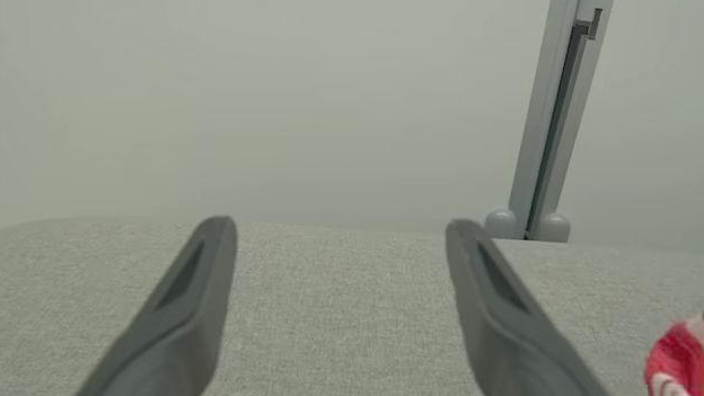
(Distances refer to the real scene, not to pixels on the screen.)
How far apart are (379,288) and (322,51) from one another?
1.297ft

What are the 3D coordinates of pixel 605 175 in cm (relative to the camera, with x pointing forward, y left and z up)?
(70.7, -32.8, 3.0)

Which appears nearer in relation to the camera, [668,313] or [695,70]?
[668,313]

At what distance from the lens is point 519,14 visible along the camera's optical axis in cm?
62.8

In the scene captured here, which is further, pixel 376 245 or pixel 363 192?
pixel 363 192

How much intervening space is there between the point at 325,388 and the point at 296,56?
488 millimetres

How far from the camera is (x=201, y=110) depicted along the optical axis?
72.3 centimetres

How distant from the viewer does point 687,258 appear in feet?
1.356

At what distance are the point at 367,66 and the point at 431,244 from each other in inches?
12.74

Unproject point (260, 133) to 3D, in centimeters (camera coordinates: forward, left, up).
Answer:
(72.9, 12.0, 8.6)

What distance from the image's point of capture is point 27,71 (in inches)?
28.60

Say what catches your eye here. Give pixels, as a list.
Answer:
- garment (687,372)

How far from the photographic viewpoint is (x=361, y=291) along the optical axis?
1.161 feet

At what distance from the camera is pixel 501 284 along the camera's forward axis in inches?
3.38

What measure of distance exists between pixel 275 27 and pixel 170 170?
0.254m

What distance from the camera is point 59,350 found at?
0.298 m

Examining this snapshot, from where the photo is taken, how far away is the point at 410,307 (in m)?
0.338

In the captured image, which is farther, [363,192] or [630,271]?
[363,192]
